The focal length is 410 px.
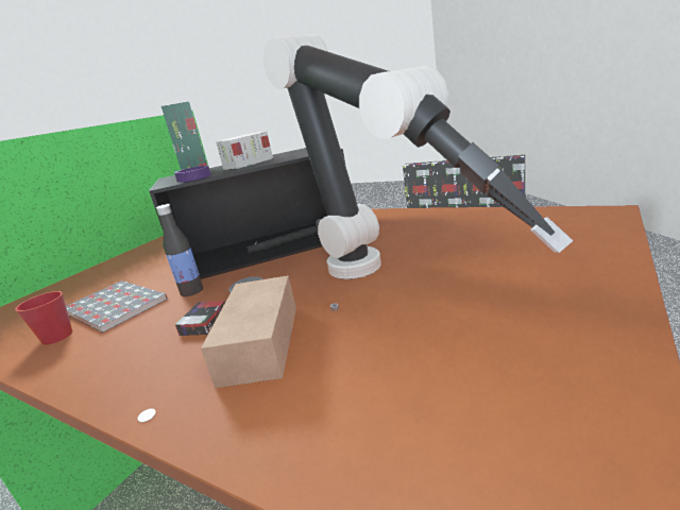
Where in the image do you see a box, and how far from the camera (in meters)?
(200, 319), 0.842 meters

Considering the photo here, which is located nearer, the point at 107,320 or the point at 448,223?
the point at 107,320

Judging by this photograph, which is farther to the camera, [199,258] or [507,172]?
[507,172]

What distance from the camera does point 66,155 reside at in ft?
4.38

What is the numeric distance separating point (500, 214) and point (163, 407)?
1009 millimetres

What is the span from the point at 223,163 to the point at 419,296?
2.229ft

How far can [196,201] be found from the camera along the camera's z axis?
1.28 m

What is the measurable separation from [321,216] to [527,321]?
0.85 meters

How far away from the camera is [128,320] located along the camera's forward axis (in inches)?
37.99

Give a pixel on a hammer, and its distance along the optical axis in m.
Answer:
(283, 239), 1.248 m

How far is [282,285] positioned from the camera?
2.644 ft

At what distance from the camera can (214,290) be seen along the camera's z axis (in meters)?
1.04

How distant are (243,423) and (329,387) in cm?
13.4

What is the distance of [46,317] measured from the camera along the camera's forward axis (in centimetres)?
89.1

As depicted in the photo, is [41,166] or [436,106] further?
[41,166]

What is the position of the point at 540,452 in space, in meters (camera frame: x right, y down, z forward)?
(0.226, 0.222, 0.458)

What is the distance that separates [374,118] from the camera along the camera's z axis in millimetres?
671

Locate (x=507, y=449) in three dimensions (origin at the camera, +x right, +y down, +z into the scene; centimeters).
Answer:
(19.2, 22.4, 46.7)

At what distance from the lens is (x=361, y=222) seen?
0.94 meters
